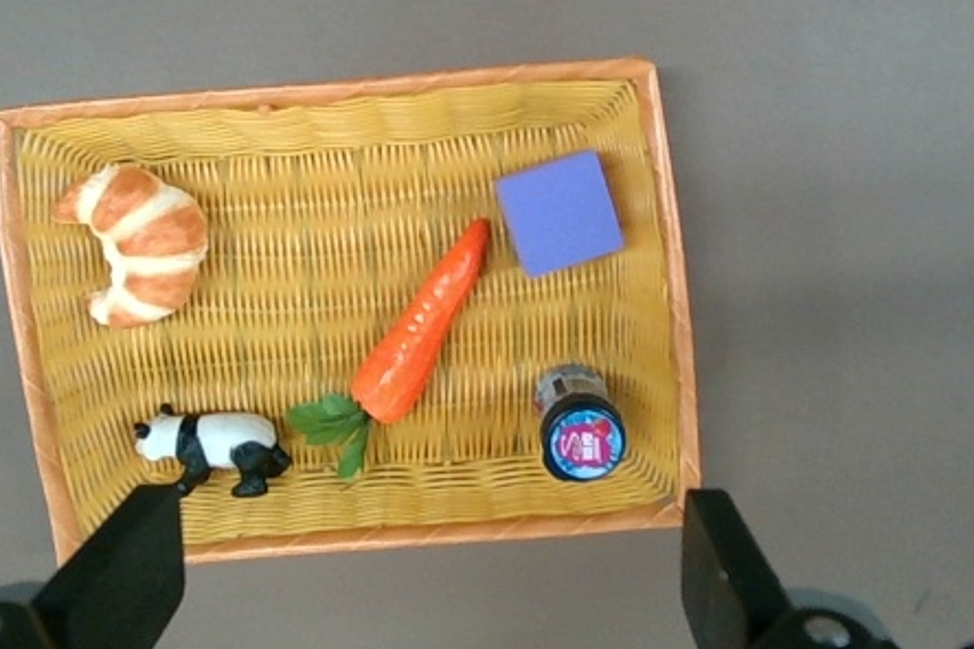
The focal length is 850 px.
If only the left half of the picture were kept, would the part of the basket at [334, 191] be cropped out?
no
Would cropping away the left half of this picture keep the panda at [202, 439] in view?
no
